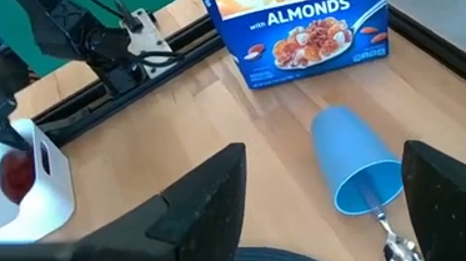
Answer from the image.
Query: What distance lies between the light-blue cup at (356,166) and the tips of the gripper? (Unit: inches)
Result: I estimate 10.9 in.
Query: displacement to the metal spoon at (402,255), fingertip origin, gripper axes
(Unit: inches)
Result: You'd move 4.0 in to the right, 8.5 in down and 8.1 in forward.
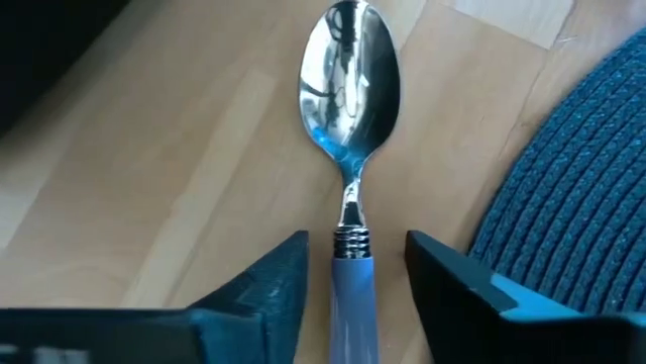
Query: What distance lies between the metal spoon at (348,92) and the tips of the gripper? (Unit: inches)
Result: I estimate 2.0 in.
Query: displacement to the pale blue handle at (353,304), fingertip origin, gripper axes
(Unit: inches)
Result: You'd move 0.1 in to the left, 0.5 in down and 0.6 in back.
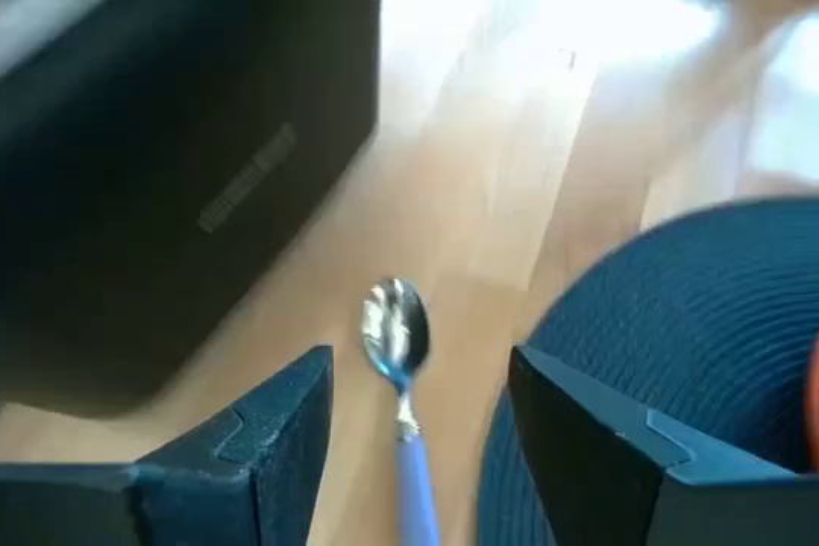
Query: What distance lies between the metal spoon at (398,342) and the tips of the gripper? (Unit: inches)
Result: I estimate 5.8 in.
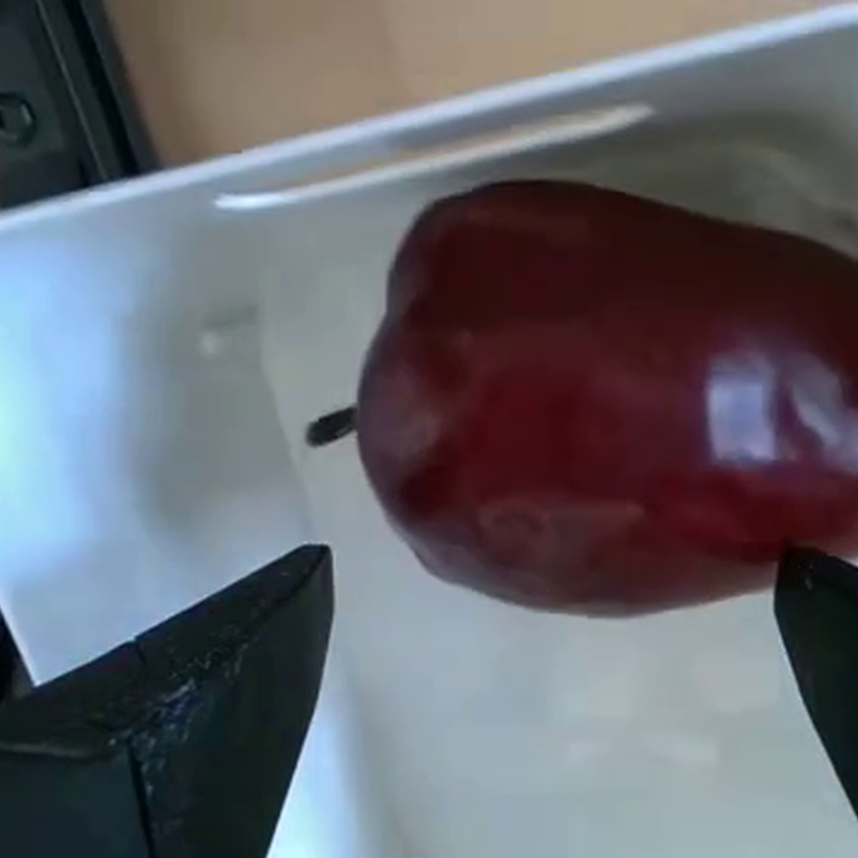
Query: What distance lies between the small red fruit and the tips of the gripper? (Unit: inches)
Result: I estimate 1.2 in.
